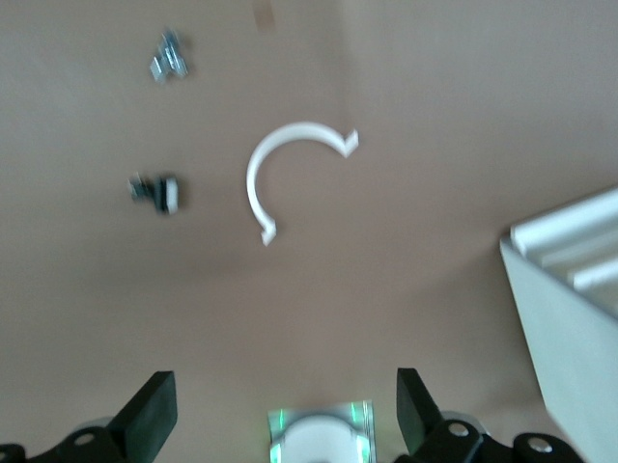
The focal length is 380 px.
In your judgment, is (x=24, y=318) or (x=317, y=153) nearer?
(x=317, y=153)

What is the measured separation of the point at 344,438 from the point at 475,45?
26.10 inches

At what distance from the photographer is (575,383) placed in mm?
507

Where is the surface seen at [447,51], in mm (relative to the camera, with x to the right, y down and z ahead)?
(179, -243, 490)

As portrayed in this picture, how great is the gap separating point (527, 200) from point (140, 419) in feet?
1.948

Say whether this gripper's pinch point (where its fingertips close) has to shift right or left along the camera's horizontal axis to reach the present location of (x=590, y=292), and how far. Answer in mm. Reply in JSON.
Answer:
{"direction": "right", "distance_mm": 320}

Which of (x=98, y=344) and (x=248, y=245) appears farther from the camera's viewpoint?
(x=98, y=344)

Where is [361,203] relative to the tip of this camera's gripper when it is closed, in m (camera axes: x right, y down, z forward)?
(0.084, -0.111, 0.390)

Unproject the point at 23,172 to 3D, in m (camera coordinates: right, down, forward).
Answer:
(-0.408, -0.090, 0.524)

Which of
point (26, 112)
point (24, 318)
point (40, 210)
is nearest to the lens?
point (26, 112)

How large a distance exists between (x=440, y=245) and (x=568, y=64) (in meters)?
0.297

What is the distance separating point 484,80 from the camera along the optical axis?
1.651 feet

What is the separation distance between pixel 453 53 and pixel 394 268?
0.315 metres

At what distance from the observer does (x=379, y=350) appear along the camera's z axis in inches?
25.21

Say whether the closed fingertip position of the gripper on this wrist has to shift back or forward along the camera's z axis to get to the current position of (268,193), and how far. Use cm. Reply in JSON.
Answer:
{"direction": "forward", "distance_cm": 38.1}

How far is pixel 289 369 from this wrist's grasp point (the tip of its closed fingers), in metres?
0.513

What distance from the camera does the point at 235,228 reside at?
0.561 meters

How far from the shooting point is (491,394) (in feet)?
2.232

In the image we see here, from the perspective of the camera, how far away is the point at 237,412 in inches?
26.59

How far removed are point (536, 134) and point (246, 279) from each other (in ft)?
1.564

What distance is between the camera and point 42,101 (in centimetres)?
49.5

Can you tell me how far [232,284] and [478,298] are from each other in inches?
15.81

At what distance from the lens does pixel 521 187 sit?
0.554m

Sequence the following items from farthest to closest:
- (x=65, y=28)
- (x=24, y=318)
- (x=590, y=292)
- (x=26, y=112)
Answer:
(x=24, y=318) > (x=26, y=112) > (x=65, y=28) > (x=590, y=292)

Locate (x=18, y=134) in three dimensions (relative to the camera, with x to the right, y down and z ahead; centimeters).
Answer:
(-40.1, -13.9, 50.8)

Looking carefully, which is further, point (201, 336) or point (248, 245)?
point (201, 336)

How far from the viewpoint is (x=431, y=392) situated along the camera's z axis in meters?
0.674
